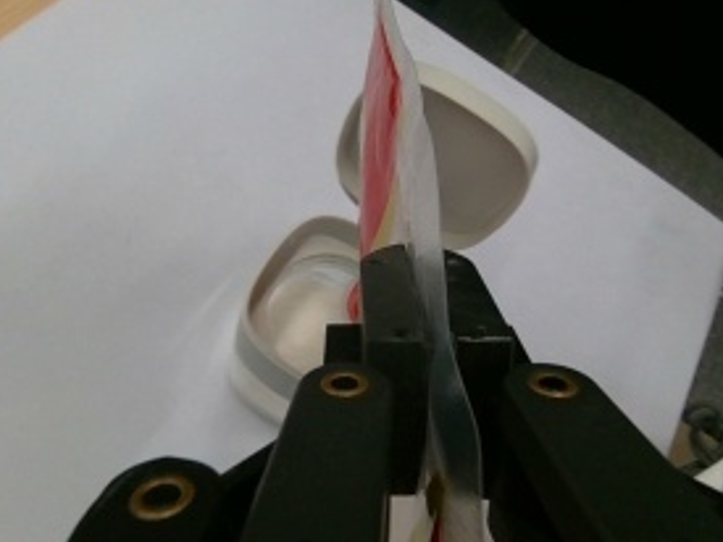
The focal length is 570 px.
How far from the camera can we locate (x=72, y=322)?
1.003 ft

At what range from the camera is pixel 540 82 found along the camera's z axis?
1345 millimetres

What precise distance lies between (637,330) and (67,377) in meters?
0.359

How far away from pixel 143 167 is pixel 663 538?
0.355 metres

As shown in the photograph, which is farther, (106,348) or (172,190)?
(172,190)

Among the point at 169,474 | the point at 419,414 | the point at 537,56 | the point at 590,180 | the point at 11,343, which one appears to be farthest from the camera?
the point at 537,56

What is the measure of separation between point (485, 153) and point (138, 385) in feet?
0.704

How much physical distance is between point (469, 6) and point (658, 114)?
528mm

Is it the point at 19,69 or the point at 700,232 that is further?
the point at 700,232

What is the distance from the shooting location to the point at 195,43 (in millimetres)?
401

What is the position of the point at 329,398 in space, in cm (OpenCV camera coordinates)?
(-0.4, 1.6, 7.3)

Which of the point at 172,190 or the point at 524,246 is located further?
the point at 524,246

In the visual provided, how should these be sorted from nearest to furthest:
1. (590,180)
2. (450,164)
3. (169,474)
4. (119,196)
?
(169,474)
(450,164)
(119,196)
(590,180)

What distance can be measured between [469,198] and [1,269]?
25.4cm

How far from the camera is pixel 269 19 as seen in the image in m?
0.426

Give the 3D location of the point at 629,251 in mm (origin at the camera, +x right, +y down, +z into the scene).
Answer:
(195, -14, 417)

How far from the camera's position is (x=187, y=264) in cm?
33.5

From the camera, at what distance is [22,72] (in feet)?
1.179

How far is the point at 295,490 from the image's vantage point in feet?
0.188

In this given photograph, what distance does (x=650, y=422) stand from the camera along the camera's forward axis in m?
0.370

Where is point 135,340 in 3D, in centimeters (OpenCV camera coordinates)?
(-12.4, 3.8, 31.0)

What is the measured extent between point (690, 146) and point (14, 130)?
4.799 feet

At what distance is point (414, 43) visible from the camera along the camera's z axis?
0.450 metres
